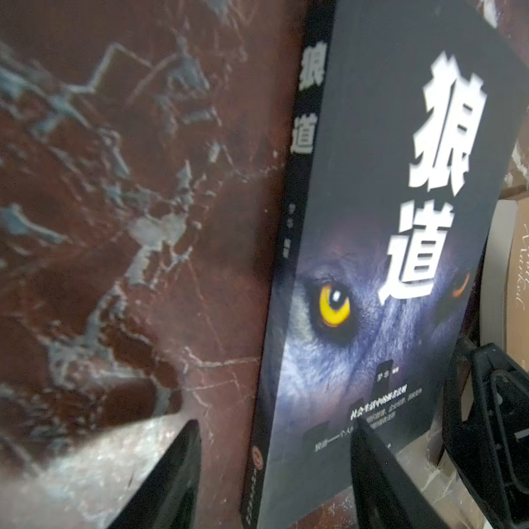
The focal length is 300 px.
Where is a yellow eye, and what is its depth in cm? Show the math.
Pixel: (333, 296)
Opposite edges: (334, 286), (334, 327)
Span in pixels = 327 - 286 = 41 px
Physical span ~ 1.6 cm
Depth = focal length * physical span / span in pixels = 300 * 1.6 / 41 = 11.7 cm
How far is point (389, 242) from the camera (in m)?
0.122
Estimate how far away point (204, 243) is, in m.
0.089
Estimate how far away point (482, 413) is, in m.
0.162
